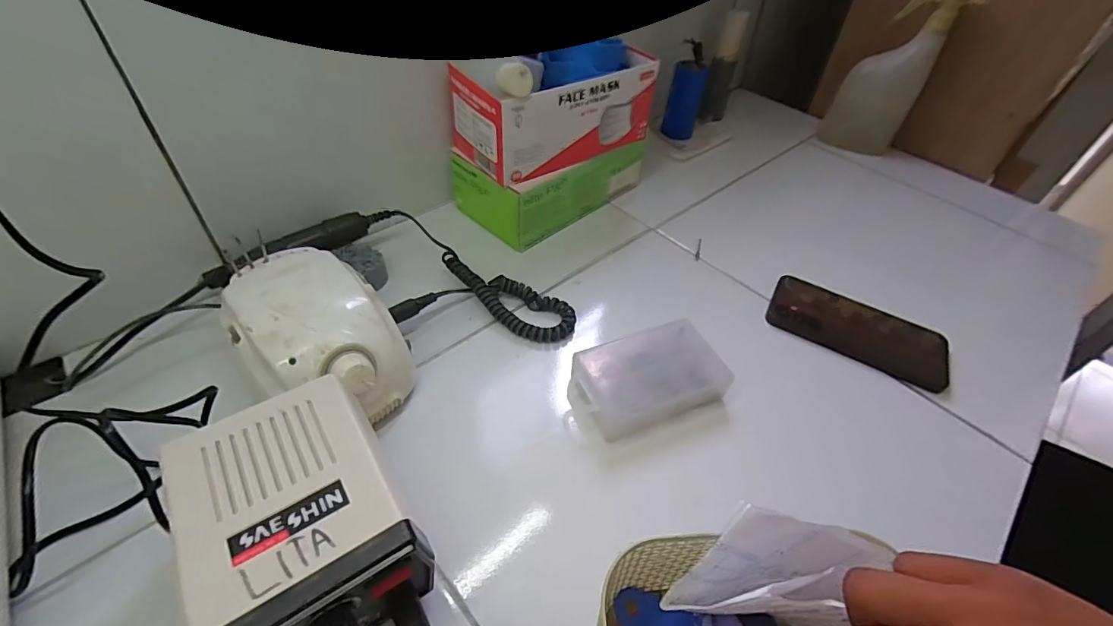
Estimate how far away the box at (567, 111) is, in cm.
51.0
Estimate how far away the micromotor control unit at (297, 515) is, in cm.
26.4
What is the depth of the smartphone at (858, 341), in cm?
48.1
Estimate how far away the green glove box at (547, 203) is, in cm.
57.4
